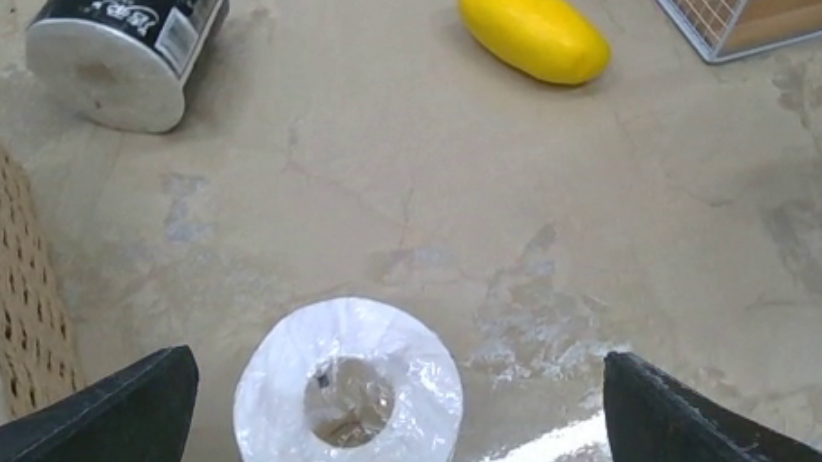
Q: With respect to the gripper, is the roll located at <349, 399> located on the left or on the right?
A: Left.
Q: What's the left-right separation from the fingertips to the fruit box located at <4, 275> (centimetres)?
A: 20.0 centimetres left.
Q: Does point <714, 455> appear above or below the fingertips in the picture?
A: Below.
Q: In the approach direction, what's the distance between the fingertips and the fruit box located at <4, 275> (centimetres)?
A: 13.8 centimetres.
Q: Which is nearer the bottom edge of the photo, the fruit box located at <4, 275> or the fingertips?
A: The fingertips.
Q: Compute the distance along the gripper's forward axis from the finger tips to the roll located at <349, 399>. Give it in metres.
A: 0.074 metres.
